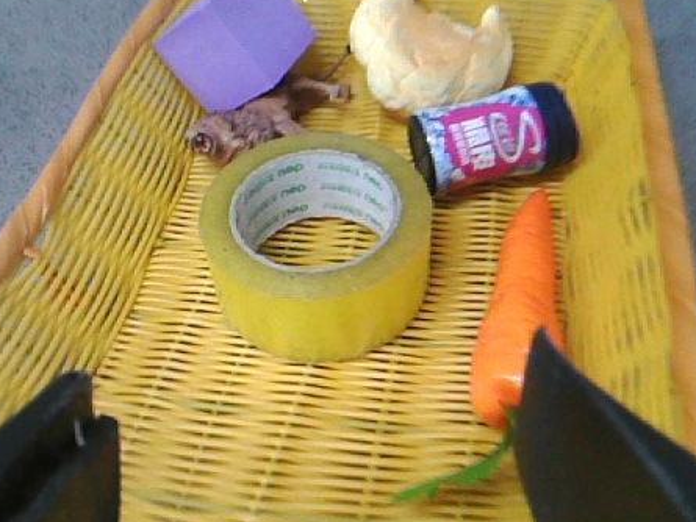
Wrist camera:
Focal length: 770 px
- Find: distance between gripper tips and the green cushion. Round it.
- No green cushion in view
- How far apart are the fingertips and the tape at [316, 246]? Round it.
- About 30 centimeters
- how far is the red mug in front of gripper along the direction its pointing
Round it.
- No red mug in this image
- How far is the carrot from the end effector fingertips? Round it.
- About 24 centimeters
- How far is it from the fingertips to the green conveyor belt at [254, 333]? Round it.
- Not found
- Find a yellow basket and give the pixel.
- [36, 205]
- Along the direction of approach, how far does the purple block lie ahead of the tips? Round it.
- About 35 centimeters
